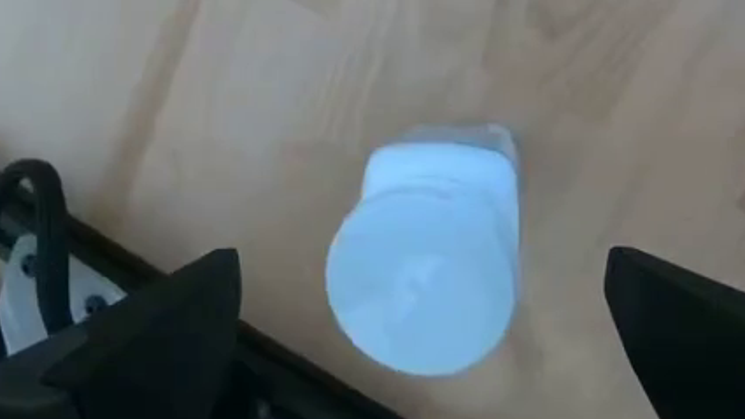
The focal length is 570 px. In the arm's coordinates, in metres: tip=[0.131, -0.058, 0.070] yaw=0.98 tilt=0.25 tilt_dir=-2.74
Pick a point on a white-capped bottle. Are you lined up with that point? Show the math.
White-capped bottle: at (426, 263)
Going straight down, the gripper lands at: (427, 275)
Offset right in the picture: about 0.000 m
Offset up in the picture: about 0.002 m
Picture right, in the arm's axes = (cos(yaw), sin(yaw)) = (cos(0.98), sin(0.98)) = (0.557, 0.830)
Picture up, in the arm's axes = (-sin(yaw), cos(yaw)) = (-0.830, 0.557)
Move = offset right * picture right + offset up * picture up = 0.000 * (0.557, 0.830) + 0.002 * (-0.830, 0.557) = (-0.002, 0.001) m
Target = tip + move = (0.131, -0.058) + (-0.002, 0.001) = (0.129, -0.057) m
Length of the move = sqrt((-0.002)^2 + 0.001^2) = 0.002 m
Lined up (within 0.02 m)? 0.002 < 0.02, so yes
